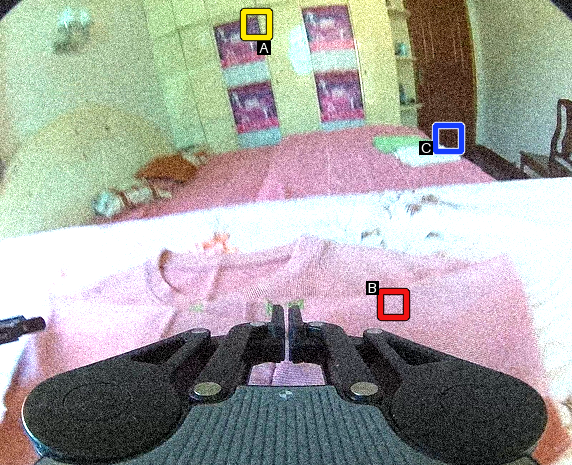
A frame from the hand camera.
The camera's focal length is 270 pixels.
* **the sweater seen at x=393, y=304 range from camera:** 18 centimetres
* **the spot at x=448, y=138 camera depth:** 242 centimetres
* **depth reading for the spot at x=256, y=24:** 160 centimetres
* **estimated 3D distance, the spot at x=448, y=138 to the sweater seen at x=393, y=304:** 311 centimetres
